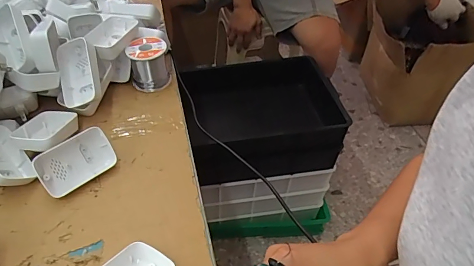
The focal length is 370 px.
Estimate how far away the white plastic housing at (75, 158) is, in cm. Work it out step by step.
Opposite edges: (40, 182), (110, 142)
Physical span ≈ 10.3 cm
Apparent span = √((110 - 40)² + (182 - 142)²) = 81 px
Distance from the camera = focal length · physical span / apparent span = 370 · 10.3 / 81 = 47.0 cm
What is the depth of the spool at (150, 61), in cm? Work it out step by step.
Opposite edges: (147, 36), (147, 92)
Physical span ≈ 9.1 cm
Apparent span = 92 - 36 = 56 px
Distance from the camera = focal length · physical span / apparent span = 370 · 9.1 / 56 = 60.1 cm
